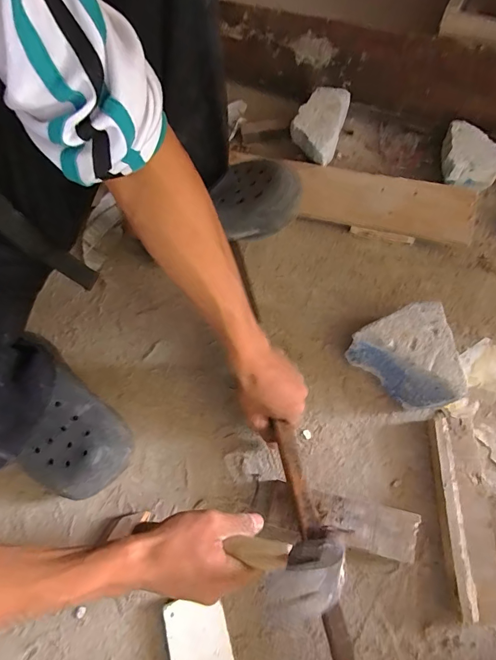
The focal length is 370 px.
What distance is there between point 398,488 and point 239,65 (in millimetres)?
808

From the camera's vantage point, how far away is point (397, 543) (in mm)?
402

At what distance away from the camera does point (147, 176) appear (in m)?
0.301

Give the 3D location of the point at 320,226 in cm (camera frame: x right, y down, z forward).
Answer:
(12.8, -18.0, 62.7)

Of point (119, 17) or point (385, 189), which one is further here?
point (385, 189)

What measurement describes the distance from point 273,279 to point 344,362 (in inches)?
6.85

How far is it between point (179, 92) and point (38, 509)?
1.735 feet

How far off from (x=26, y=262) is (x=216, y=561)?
0.352 meters

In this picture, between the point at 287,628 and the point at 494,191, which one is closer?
the point at 287,628

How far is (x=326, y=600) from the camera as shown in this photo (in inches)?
11.49

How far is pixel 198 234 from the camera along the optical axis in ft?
1.089

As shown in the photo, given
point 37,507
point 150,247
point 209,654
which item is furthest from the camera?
point 37,507

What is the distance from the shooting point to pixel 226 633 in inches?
16.01

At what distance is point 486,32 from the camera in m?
0.564

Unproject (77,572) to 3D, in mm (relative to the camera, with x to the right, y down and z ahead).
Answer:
(-138, 198, 308)

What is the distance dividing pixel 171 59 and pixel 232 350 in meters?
0.294

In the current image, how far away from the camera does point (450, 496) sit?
41.8 centimetres

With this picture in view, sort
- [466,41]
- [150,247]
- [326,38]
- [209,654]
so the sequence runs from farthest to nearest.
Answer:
[326,38] → [466,41] → [209,654] → [150,247]

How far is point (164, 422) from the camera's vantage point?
52.0 centimetres

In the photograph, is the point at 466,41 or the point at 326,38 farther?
the point at 326,38

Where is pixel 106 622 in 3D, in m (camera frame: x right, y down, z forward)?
(-0.162, 0.339, 0.436)

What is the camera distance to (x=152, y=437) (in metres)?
0.512

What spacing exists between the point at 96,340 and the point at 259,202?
1.060 feet
